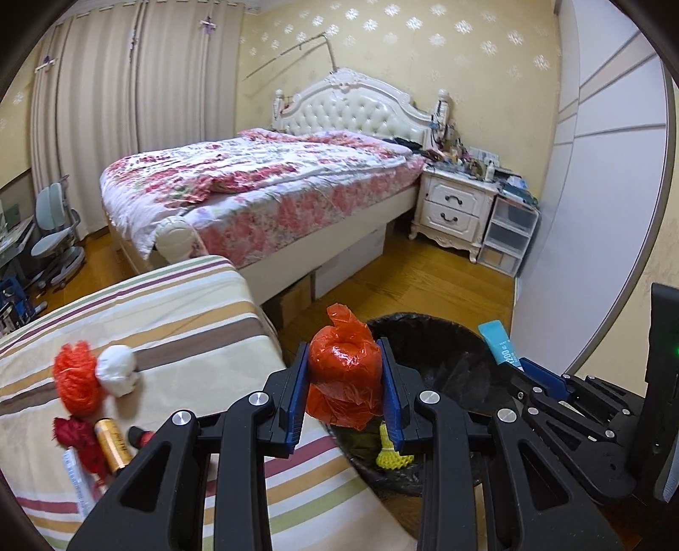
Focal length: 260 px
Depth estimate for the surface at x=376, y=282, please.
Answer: 1.420 m
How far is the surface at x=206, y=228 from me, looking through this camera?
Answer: 0.562 m
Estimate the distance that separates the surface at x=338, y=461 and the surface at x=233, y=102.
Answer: 3.507 m
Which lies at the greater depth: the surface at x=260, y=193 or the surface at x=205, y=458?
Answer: the surface at x=260, y=193
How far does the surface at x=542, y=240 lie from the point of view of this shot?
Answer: 1.178 m
